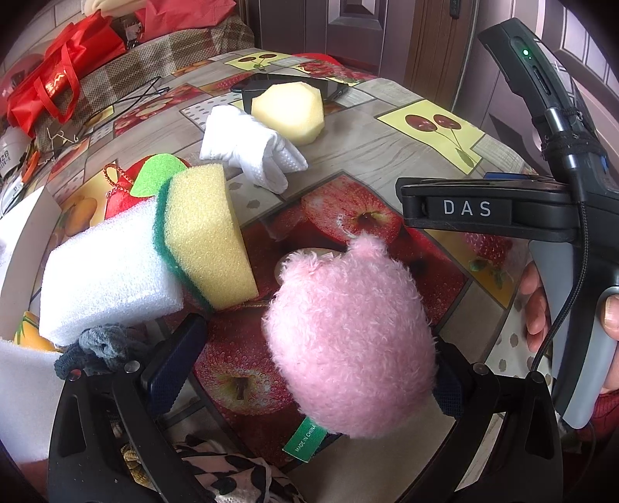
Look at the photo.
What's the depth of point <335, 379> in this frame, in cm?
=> 6.3 cm
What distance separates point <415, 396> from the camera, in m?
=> 0.064 m
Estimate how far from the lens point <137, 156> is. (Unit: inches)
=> 7.9 in
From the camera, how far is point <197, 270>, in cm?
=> 8.4 cm
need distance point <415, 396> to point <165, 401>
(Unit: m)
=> 0.087 m
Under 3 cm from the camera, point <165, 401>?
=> Nope
